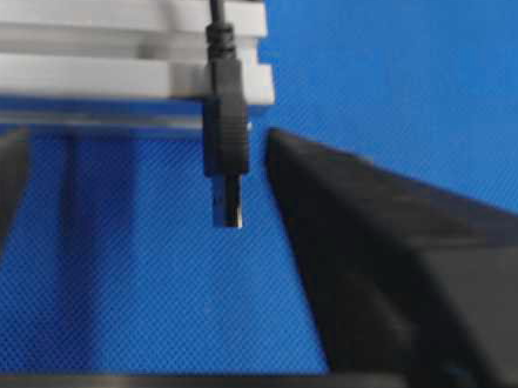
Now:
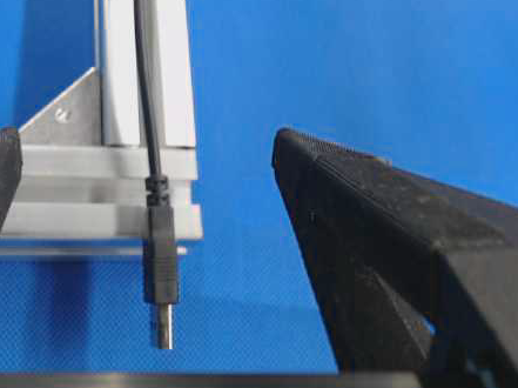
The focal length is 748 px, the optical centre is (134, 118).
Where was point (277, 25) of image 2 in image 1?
out of view
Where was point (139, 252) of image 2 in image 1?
[195, 124]
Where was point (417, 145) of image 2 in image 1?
out of view
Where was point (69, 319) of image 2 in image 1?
[113, 202]
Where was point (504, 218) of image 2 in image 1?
on the gripper
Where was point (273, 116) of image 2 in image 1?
out of view
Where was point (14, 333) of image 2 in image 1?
[48, 217]
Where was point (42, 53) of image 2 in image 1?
out of view
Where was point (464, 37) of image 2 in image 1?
out of view
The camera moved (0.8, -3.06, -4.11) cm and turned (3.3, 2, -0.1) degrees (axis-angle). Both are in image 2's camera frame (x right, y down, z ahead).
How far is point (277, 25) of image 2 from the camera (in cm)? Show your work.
Match in image 1: out of view, so can't triangulate
Estimated depth ≈ 30.9 cm
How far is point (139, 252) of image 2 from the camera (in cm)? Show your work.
Match in image 1: (195, 124)
Lens distortion: small
With the camera's turn undone = (195, 124) rotated by (-3.3, -2, 0.1) degrees = (169, 167)
Parallax in y = 167 - 252 = -85 px
Pixels from centre = 167 - 118 = 49 px
Depth = (focal length * move down - pixels from centre * move ahead) / parallax = (748 * (-3.06) - 49 * (-4.11)) / (-85) = (-2288.88 - (-201.39)) / (-85) = -2087.49 / (-85) = 24.6 cm
